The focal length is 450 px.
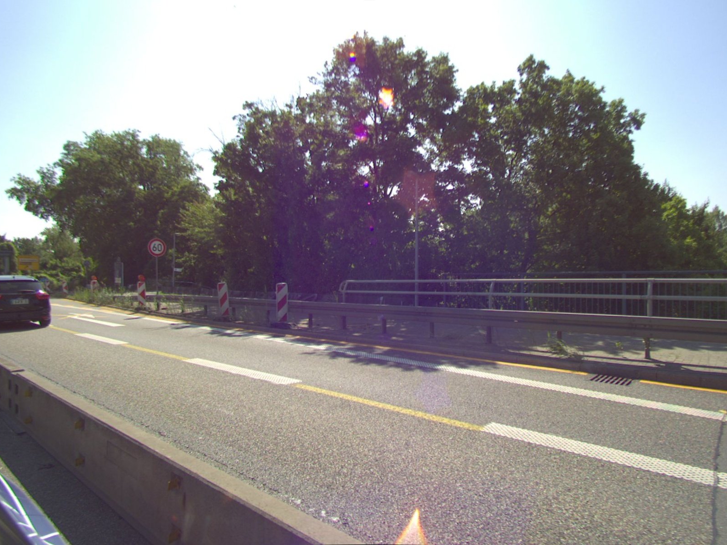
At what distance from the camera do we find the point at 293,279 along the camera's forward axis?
20.5 metres

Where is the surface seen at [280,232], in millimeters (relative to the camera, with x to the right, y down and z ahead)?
(-3737, -1744, 20425)

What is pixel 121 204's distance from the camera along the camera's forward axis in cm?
4473

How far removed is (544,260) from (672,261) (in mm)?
3099

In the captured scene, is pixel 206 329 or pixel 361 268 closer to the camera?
pixel 206 329

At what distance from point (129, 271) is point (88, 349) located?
3883 centimetres

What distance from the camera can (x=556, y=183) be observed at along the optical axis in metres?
12.6

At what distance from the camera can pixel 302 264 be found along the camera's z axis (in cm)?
1974

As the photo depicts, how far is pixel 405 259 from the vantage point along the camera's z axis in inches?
670

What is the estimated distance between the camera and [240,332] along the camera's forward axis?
42.1ft

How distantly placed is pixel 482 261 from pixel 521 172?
2869mm

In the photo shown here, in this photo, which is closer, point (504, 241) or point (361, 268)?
point (504, 241)

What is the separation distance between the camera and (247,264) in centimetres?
2445

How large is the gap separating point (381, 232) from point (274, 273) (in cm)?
783

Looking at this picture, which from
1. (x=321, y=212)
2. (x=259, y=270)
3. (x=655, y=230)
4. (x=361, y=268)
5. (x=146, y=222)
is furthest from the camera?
(x=146, y=222)

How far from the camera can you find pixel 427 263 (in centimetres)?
1560

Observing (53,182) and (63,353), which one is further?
(53,182)

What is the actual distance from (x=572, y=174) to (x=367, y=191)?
680 cm

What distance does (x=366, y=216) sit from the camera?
16.7 metres

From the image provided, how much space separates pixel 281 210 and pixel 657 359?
17.5 meters

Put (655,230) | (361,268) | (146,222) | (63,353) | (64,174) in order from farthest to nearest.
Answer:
(64,174) > (146,222) > (361,268) > (655,230) > (63,353)

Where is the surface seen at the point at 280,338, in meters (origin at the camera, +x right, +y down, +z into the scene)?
(-2.09, 1.62, 11.51)

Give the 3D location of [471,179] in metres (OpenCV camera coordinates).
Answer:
(3.36, -2.80, 14.01)
